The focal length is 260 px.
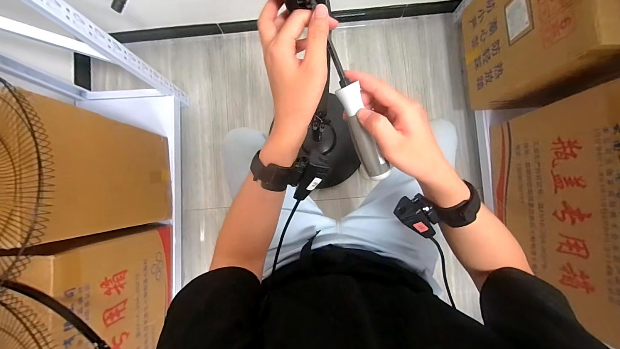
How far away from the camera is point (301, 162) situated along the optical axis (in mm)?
343

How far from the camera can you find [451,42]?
3.942 ft

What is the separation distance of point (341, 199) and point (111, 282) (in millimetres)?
829

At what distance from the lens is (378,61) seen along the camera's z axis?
118.9cm

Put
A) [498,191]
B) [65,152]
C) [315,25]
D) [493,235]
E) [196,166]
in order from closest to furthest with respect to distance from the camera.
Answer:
[315,25] < [493,235] < [65,152] < [498,191] < [196,166]

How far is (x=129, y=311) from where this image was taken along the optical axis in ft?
2.530

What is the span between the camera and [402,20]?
47.59 inches

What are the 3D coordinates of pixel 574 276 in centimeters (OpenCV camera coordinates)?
(67.2, 25.8, 66.3)

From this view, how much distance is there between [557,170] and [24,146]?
4.087ft

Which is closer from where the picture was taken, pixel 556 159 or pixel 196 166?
pixel 556 159

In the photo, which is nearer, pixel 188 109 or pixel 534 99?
pixel 534 99

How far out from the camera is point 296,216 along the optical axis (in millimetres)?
588

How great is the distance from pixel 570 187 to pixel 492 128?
0.365 meters

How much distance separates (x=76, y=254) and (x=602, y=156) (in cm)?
123.8

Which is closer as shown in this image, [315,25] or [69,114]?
[315,25]

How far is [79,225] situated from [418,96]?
1.254 meters

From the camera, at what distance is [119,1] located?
199 mm

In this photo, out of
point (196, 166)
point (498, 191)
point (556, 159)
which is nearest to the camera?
point (556, 159)

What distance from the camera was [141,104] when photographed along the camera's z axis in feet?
3.491

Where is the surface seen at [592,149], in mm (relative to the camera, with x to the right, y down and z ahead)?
(674, -59, 623)

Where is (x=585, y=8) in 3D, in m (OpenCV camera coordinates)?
(0.604, -0.364, 0.572)

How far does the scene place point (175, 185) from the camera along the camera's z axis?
1.039 m

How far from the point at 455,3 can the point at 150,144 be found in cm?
133.8
